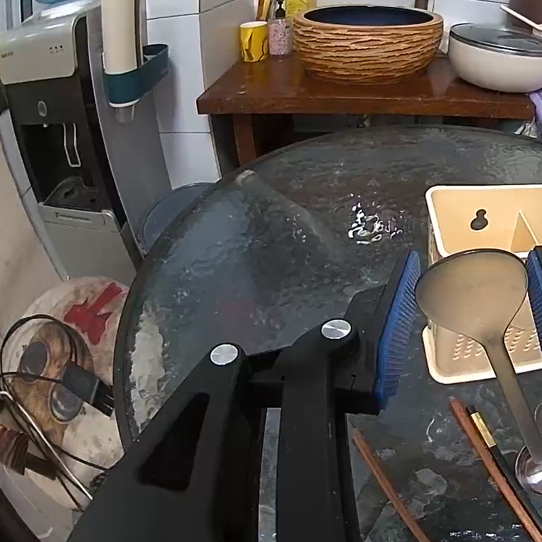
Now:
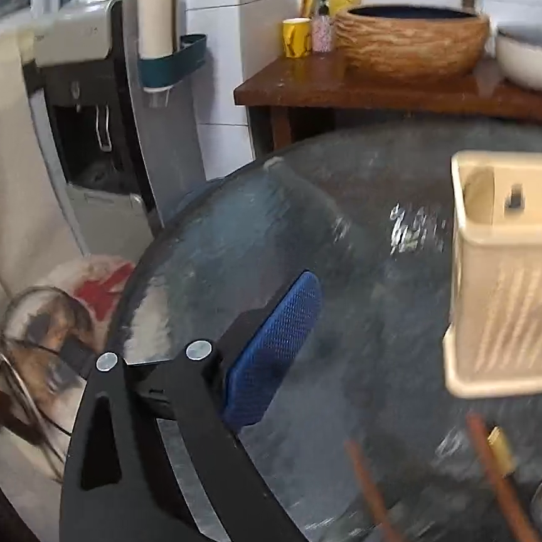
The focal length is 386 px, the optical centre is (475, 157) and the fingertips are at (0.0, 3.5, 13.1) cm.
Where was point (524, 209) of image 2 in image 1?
[488, 229]
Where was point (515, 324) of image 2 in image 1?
[484, 323]
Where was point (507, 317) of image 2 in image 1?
[478, 318]
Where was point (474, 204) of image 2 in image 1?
[446, 225]
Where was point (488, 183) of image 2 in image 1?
[458, 207]
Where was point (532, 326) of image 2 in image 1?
[500, 325]
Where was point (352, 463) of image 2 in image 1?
[359, 448]
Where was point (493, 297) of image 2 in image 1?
[465, 303]
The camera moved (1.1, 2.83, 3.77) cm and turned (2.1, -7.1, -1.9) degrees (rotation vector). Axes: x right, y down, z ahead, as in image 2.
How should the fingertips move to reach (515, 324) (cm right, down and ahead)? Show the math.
Same point in image 1: (484, 323)
Lens distortion: too large to triangulate
Depth by eye ≈ 20.1 cm
Right of the camera ≈ 2.3 cm
Down from the camera ≈ 9.3 cm
From the fingertips = (right, down, depth) - fingertips = (2.3, 9.3, 20.1) - (0.0, 3.5, 13.1) = (2.3, 5.8, 7.0) cm
Would closing now pinch that exact spot? no
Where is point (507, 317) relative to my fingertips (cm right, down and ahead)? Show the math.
Same point in image 1: (478, 318)
Lens distortion: too large to triangulate
Depth by eye ≈ 19.6 cm
Right of the camera ≈ 1.8 cm
Down from the camera ≈ 8.6 cm
From the fingertips = (right, down, depth) - fingertips = (1.8, 8.6, 19.6) - (0.0, 3.5, 13.1) = (1.8, 5.1, 6.5) cm
Would closing now pinch that exact spot? no
